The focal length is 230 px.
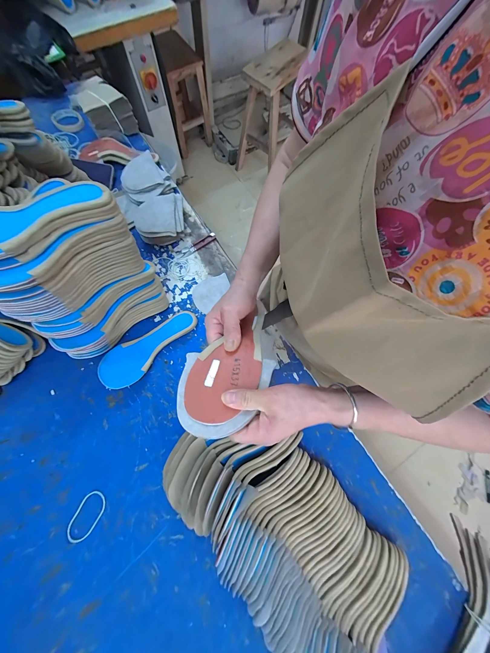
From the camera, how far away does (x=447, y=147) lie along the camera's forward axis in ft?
0.424

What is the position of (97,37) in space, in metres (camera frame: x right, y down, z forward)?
(-0.513, -1.008, 0.804)

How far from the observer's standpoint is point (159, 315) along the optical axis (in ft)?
1.825

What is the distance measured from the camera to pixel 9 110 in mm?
406

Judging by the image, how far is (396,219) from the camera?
0.163 meters

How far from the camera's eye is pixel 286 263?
24.5 cm

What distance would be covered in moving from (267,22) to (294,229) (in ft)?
6.392

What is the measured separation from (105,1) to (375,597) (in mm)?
1793

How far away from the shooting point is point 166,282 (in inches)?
23.19

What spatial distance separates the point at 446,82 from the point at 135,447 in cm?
61.5

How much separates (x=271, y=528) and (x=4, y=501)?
1.642 ft

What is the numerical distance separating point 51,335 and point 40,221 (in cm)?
19.4

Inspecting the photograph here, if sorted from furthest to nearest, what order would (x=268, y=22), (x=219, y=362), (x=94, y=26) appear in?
(x=268, y=22) → (x=94, y=26) → (x=219, y=362)

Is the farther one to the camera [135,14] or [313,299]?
[135,14]

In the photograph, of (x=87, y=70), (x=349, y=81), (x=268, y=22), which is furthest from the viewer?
(x=268, y=22)

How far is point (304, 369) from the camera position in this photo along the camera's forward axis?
20.90 inches

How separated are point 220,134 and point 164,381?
1771 mm

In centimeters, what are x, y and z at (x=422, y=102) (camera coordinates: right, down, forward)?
(10.4, -13.2, 13.6)

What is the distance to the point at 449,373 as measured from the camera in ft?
0.515

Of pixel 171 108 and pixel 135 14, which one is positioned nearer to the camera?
pixel 135 14

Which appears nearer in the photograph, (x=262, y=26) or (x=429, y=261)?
(x=429, y=261)

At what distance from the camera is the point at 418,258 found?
0.537 feet

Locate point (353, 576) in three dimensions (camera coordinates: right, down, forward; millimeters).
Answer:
(178, 412, 379)
